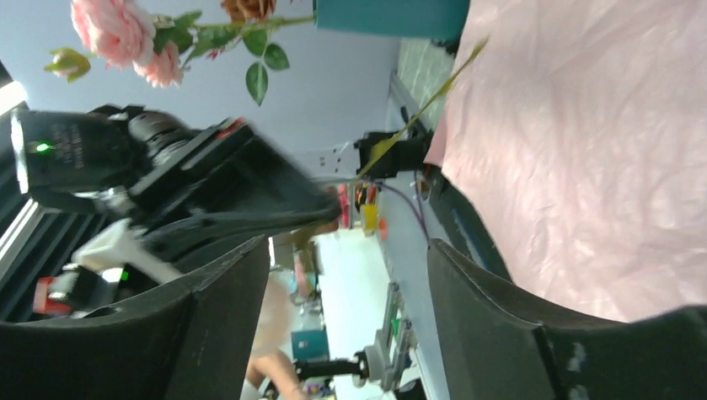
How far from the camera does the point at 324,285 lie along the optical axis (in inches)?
123.13

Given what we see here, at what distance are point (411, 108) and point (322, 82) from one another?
0.245 metres

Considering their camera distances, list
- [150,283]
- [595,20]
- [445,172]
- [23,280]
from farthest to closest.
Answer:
[23,280], [445,172], [595,20], [150,283]

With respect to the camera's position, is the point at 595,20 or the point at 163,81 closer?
the point at 595,20

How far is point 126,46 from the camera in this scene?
336mm

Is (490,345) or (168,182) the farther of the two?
(168,182)

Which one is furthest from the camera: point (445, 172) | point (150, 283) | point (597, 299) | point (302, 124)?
point (302, 124)

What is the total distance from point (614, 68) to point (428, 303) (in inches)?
24.25

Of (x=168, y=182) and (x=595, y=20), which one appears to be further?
(x=595, y=20)

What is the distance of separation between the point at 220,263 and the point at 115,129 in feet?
0.706

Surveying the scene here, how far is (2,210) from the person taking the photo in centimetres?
217.4

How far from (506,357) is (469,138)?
0.462 metres

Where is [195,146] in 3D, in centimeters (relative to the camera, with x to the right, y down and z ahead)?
(-10.0, -3.4, 23.4)

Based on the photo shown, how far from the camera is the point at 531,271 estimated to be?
404 millimetres

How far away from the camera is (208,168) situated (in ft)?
0.766

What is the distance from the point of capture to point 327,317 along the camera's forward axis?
289.0 cm

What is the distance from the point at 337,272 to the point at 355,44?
250.8 cm

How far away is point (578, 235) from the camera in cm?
34.1

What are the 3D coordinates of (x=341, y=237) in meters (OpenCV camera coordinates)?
(-0.109, 0.345, 3.419)

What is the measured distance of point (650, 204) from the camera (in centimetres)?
26.9

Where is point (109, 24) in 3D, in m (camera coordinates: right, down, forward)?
(-0.214, -0.155, 0.321)

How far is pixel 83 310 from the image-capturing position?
22.2 cm

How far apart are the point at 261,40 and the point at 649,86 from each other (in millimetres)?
398
